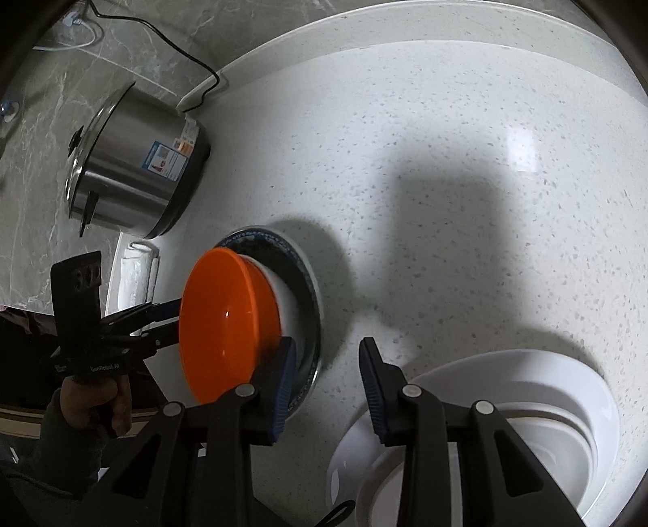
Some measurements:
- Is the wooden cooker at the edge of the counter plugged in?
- The cooker isn't wooden; it has a shiny metal body with black parts, and I can't tell whether it's plugged in.
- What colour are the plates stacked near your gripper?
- White
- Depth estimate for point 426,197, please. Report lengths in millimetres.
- 145 mm
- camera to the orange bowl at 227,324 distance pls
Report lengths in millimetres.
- 185 mm
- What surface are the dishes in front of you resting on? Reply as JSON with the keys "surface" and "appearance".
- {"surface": "countertop", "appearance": "white with small grey speckles"}
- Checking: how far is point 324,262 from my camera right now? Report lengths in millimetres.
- 177 mm
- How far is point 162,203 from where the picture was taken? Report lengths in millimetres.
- 281 mm
